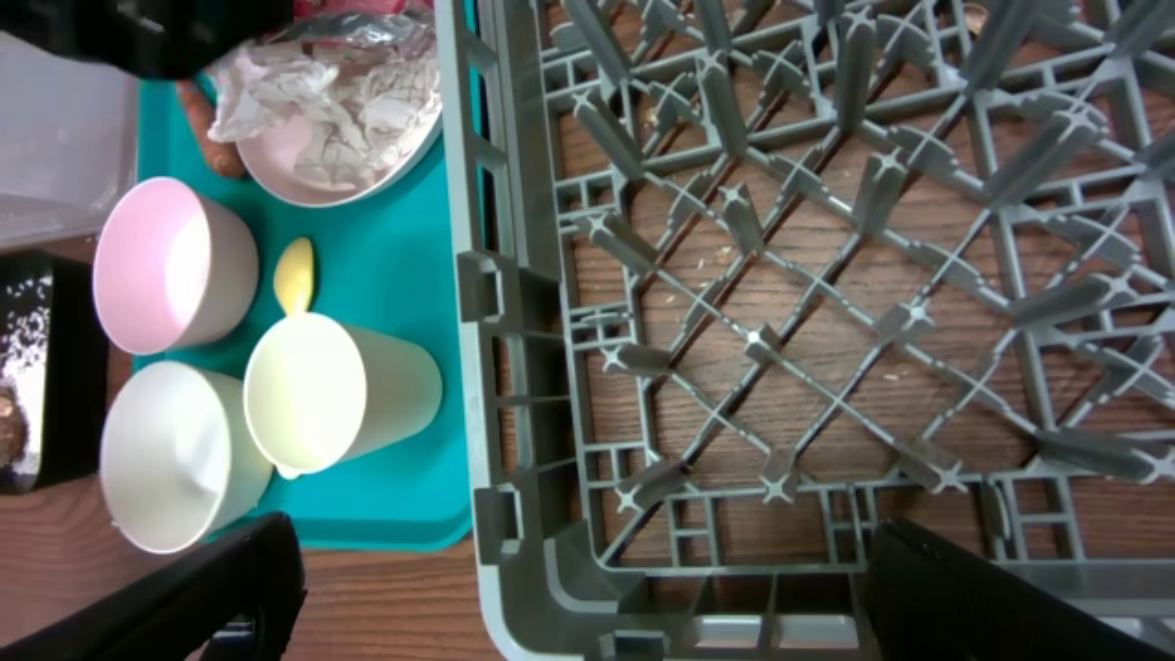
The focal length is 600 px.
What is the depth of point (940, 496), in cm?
26.1
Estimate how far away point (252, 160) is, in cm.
39.7
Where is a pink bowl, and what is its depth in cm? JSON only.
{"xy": [166, 267], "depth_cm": 44.0}
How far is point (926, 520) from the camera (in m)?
0.26
